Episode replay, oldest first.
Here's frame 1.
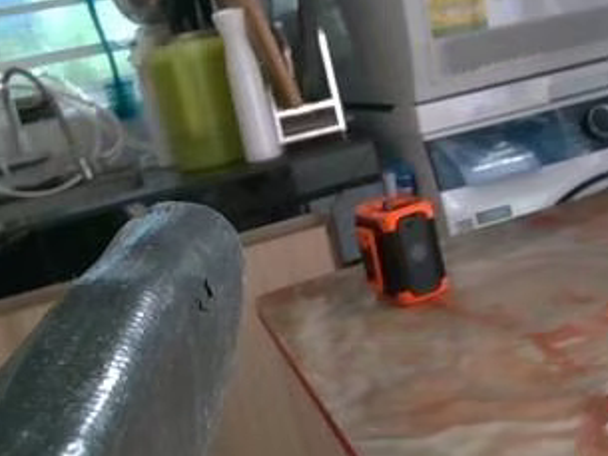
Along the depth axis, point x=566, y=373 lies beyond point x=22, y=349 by 463 millimeters.
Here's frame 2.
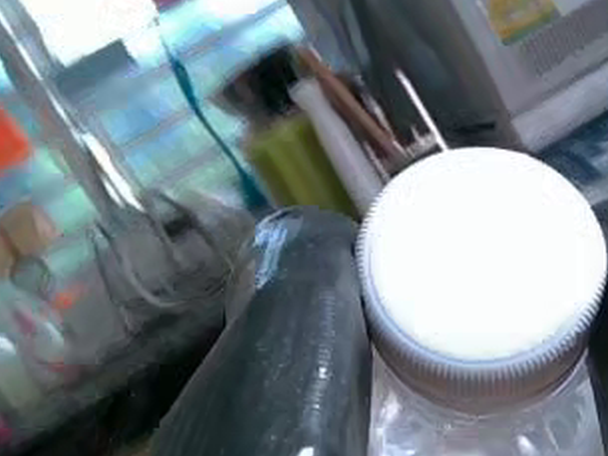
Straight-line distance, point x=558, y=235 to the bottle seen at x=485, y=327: 14 millimeters.
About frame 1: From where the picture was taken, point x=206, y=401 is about 88 millimeters away.
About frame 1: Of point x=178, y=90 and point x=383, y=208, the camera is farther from point x=178, y=90.
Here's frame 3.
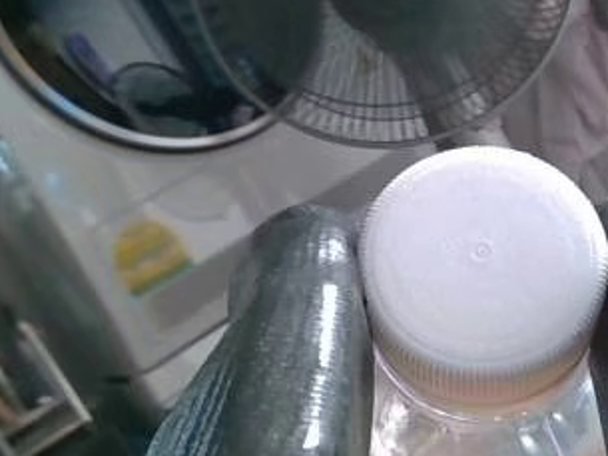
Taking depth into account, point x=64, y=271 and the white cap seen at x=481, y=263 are 1044 millimeters apart.
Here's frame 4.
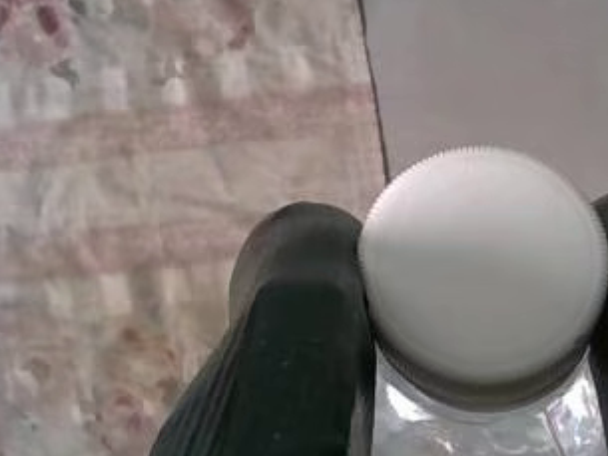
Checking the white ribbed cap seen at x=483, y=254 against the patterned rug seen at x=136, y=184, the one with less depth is the white ribbed cap.
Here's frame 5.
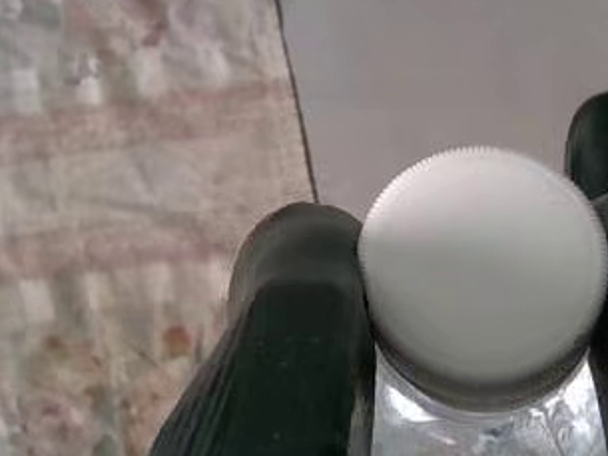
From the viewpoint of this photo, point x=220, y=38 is 657 millimeters away.
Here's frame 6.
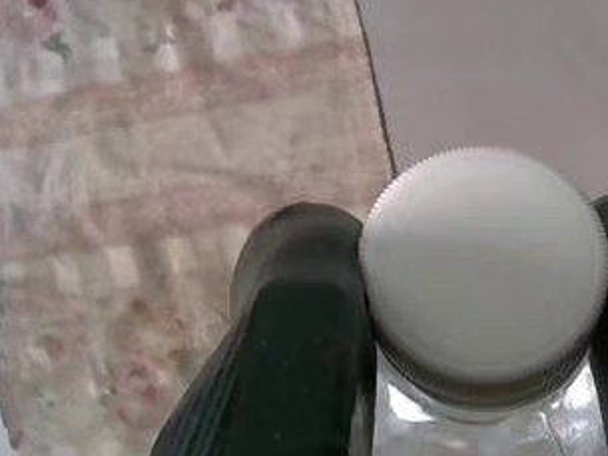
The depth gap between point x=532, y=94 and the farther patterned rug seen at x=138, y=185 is 117 millimeters.
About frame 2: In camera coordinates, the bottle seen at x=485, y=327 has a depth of 81 millimeters.
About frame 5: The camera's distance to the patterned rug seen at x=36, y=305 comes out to 737 millimeters.
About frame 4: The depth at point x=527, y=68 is 612 millimeters.
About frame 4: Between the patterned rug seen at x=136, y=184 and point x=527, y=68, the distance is 348 millimeters.
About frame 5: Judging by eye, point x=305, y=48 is 641 millimeters from the camera.
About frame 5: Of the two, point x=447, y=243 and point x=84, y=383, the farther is point x=84, y=383.
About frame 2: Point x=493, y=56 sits 976 millimeters from the camera.
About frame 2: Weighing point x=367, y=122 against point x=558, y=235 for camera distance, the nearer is point x=558, y=235.
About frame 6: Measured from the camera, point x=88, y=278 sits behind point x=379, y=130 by 105 millimeters.
